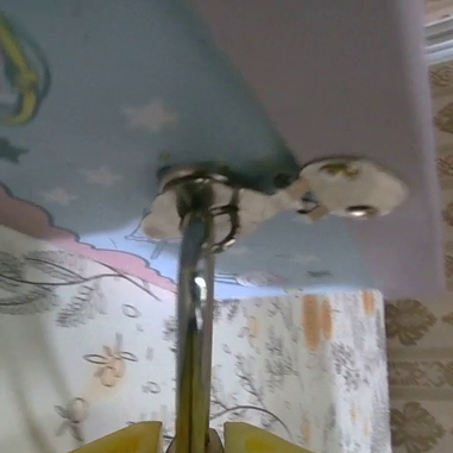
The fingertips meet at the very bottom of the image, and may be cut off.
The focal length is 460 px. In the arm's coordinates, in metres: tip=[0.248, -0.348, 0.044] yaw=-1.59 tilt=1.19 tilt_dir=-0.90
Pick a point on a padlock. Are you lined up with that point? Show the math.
Padlock: pixel (192, 313)
Going straight down, the gripper lands at: (86, 438)
Error right in the picture ≈ -0.031 m, ignoring height (the point only appears right of the landing spot because of the viewpoint)
Error up in the picture ≈ 0.023 m
Picture right, in the arm's axes = (cos(yaw), sin(yaw)) = (cos(-1.59), sin(-1.59)) = (-0.019, -1.000)
Picture up, in the arm's axes = (-sin(yaw), cos(yaw)) = (1.000, -0.019)
Move = error right · picture right + error up · picture up = -0.031 · (-0.019, -1.000) + 0.023 · (1.000, -0.019) = (0.024, 0.031) m
Goal = tip + move = (0.248, -0.348) + (0.024, 0.031) = (0.272, -0.317) m
Distance to move = √(0.024² + 0.031²) = 0.039 m
Lined up (within 0.02 m)? 0.039 ≥ 0.02, so no
